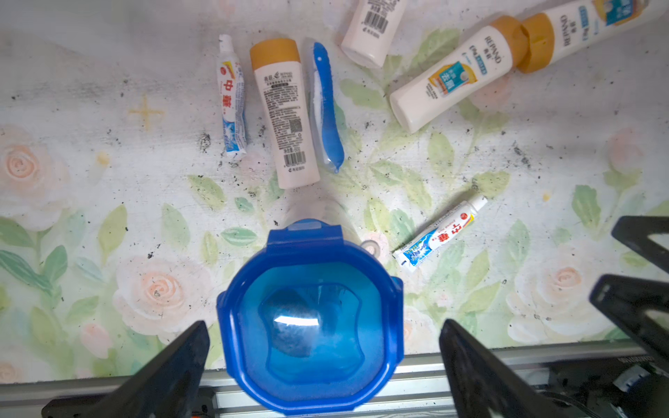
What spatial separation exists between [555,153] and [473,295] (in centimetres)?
16.4

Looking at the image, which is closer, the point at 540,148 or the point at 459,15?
the point at 459,15

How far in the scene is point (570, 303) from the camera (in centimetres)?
27.1

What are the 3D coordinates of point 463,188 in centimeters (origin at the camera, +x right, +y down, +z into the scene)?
(14.3, -1.4, 24.4)

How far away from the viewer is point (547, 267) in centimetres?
26.2

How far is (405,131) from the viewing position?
233 millimetres

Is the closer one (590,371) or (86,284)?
(86,284)

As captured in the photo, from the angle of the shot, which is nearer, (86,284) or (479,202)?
(479,202)

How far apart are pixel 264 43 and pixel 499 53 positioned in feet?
0.658

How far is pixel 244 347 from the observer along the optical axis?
10.5 centimetres

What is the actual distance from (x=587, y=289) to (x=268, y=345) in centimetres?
36.4

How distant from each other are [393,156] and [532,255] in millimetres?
190

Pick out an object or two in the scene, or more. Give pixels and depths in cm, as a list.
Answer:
- toothbrush (326, 105): 21.3 cm
- small bottle (283, 112): 20.2 cm

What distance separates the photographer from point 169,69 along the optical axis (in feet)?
0.717

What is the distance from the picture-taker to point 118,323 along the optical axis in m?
0.261

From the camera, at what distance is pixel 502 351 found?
280mm

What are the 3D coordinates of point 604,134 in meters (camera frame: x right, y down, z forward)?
(0.283, -0.065, 0.238)

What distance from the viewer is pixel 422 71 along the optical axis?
224mm
